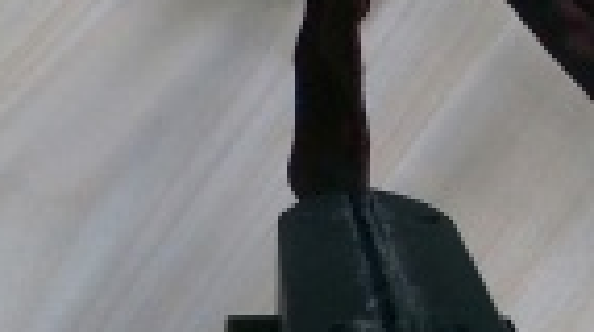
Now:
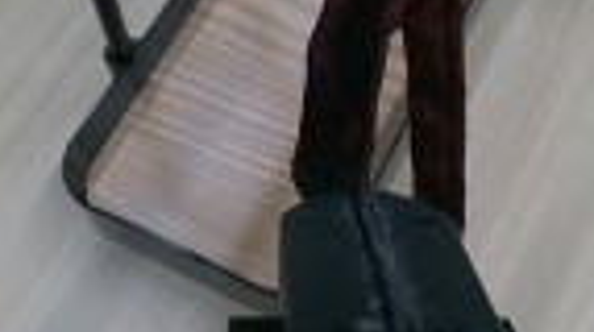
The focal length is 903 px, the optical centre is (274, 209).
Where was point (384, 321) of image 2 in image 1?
on the gripper
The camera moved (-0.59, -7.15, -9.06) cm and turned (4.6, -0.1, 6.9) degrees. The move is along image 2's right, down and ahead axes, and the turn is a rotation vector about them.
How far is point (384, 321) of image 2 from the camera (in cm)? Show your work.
Same point in image 1: it moves with the camera, so can't triangulate
Depth by eye ≈ 8.5 cm
